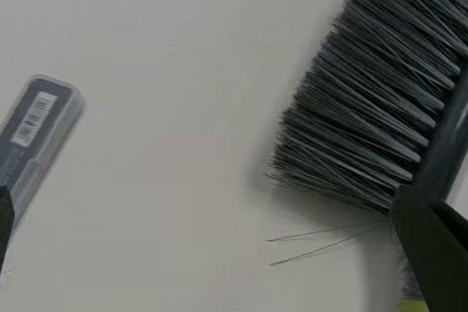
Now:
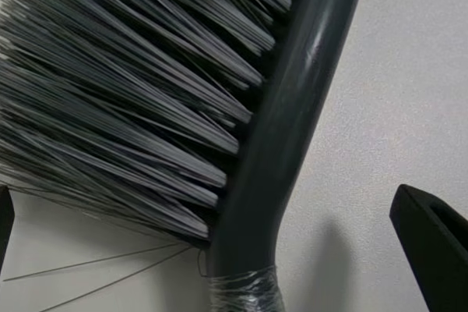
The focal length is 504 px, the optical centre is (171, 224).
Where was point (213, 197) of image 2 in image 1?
[403, 184]
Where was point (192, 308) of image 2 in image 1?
[382, 268]
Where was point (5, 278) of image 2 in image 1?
[264, 239]
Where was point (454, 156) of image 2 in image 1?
out of view
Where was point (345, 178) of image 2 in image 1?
out of view
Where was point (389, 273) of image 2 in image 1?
out of view
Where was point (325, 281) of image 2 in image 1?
out of view
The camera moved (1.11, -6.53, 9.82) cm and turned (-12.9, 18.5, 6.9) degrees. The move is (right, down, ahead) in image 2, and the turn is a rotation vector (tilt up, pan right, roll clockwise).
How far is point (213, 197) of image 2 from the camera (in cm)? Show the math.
Match in image 1: (403, 184)
Lens distortion: small
With the camera's turn undone = (403, 184) rotated by (12.9, -18.5, -6.9) degrees = (219, 56)
Disparity in y = 56 - 197 = -141 px
Pixels from centre = 56 - 224 = -168 px
Depth = (focal length * move down - pixels from centre * move ahead) / disparity = (504 * (-6.53) - (-168) * 9.82) / (-141) = (-3291.12 - (-1649.76)) / (-141) = -1641.36 / (-141) = 11.6 cm
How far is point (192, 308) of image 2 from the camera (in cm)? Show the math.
Match in image 1: (382, 268)
Lens distortion: small
With the camera's turn undone = (382, 268) rotated by (12.9, -18.5, -6.9) degrees = (206, 140)
Disparity in y = 140 - 308 = -168 px
Pixels from centre = 140 - 224 = -84 px
Depth = (focal length * move down - pixels from centre * move ahead) / disparity = (504 * (-6.53) - (-84) * 9.82) / (-168) = (-3291.12 - (-824.88)) / (-168) = -2466.24 / (-168) = 14.7 cm
